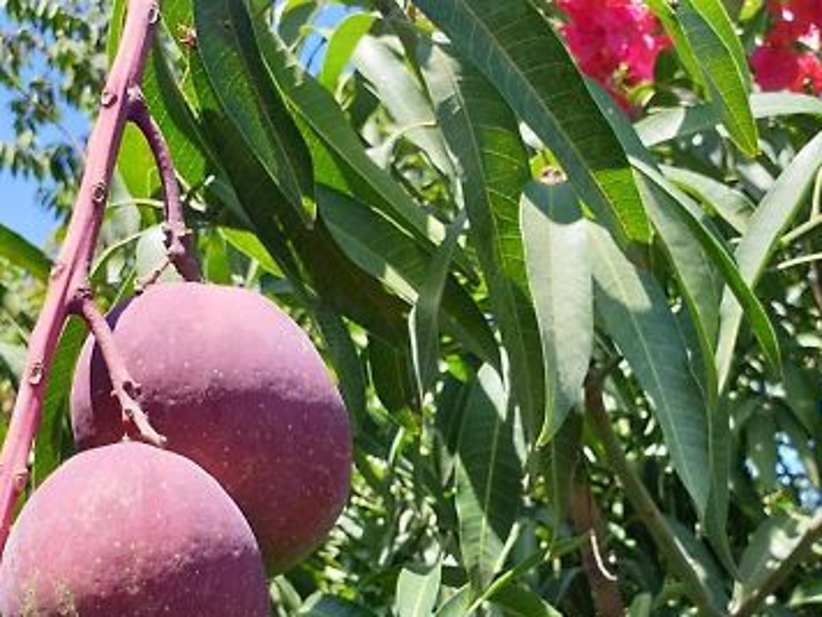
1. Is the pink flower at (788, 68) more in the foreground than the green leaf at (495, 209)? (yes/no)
No.
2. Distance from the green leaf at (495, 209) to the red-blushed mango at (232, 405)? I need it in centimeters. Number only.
16.5
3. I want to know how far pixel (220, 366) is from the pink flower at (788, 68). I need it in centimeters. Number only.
91.8
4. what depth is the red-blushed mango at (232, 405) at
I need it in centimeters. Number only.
100.6
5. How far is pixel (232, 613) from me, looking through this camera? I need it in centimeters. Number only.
95.3
